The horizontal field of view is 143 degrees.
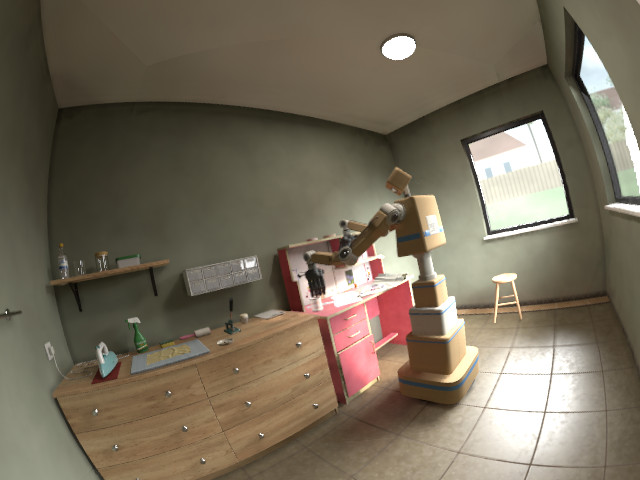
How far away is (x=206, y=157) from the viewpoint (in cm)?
180.4

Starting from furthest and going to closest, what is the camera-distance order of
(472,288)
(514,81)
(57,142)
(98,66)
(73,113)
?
(472,288)
(514,81)
(73,113)
(57,142)
(98,66)

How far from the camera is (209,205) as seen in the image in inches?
69.91

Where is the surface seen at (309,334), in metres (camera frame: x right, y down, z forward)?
(-0.064, 0.579, 1.504)

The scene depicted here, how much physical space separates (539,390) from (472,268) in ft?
6.505

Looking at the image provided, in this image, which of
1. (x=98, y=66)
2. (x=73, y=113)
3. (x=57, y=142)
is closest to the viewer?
(x=98, y=66)

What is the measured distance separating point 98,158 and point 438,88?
3.210 m

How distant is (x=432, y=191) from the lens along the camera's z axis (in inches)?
122.02

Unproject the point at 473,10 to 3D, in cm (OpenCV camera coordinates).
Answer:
(111.0, -166.0, 108.4)

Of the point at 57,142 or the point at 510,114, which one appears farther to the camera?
the point at 510,114

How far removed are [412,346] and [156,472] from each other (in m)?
1.754

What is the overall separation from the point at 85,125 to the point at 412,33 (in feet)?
8.281

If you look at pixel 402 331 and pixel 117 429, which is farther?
pixel 402 331

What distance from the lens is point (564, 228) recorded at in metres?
1.862

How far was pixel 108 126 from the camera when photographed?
1.307 metres

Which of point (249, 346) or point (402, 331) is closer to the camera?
point (249, 346)

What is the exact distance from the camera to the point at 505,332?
1.905 m

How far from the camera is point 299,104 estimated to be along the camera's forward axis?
2282mm

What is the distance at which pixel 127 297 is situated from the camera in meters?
1.306

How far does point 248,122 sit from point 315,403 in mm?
2295

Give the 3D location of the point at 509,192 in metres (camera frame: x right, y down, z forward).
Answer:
(3.326, -0.834, 3.610)

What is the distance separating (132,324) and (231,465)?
1070 millimetres

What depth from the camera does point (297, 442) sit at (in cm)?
127.7
